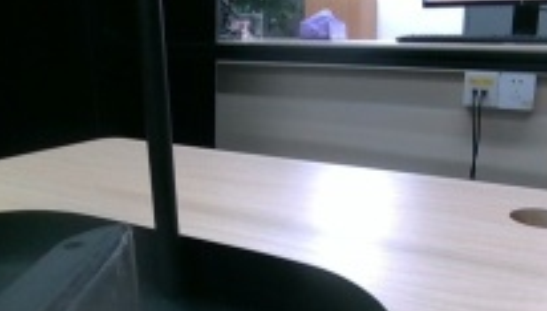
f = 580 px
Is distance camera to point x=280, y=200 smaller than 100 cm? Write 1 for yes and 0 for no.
1

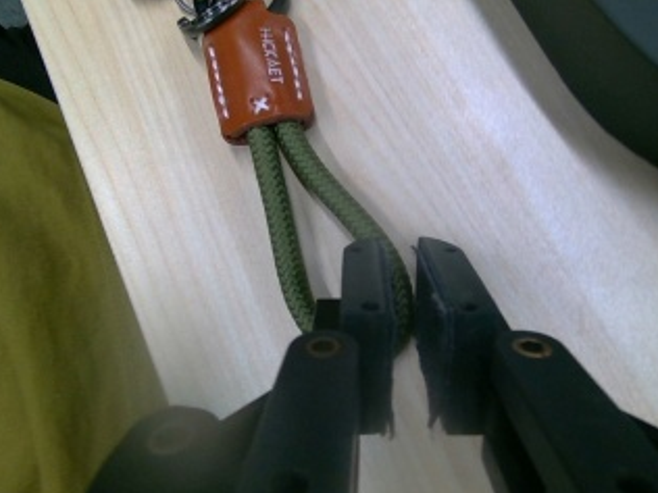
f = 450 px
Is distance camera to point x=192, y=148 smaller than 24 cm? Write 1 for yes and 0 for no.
1

